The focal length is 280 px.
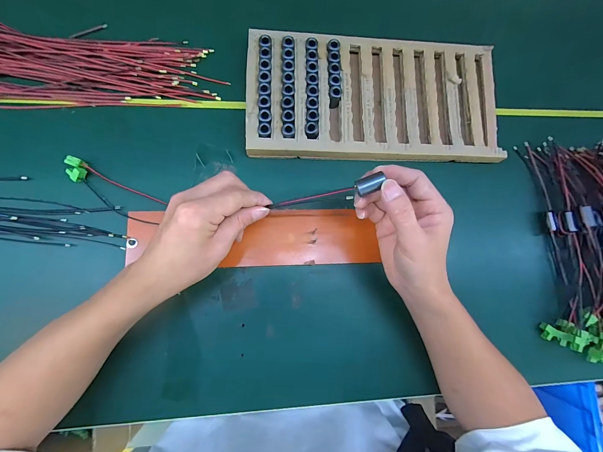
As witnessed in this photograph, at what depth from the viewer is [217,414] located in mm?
337

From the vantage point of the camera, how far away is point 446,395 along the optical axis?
32.9cm

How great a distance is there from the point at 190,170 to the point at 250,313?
0.660 feet

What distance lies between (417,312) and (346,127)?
0.246 meters

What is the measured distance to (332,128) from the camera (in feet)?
1.321

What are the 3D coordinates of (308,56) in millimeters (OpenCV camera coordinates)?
(10, -230, 381)

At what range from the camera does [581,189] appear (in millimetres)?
400

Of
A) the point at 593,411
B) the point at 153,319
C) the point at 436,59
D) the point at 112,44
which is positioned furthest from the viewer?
the point at 593,411

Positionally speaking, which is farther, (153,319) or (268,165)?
(268,165)

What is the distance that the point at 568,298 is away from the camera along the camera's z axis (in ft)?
1.281

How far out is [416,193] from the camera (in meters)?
0.281

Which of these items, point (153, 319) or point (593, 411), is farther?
point (593, 411)

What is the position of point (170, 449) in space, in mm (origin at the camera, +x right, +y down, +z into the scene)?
(-134, 229, 289)

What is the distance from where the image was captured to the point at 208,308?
348 mm

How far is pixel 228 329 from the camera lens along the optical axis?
1.146 ft

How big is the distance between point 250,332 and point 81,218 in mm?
249

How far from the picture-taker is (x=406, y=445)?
31.5cm

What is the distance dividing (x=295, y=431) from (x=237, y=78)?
44.9 cm

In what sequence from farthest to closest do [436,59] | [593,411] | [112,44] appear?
[593,411], [436,59], [112,44]

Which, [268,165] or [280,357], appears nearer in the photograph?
[280,357]

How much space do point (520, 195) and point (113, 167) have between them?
576 mm

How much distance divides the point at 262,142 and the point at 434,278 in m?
0.257

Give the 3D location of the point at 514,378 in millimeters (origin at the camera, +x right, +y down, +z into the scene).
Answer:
(237, 170, 314)
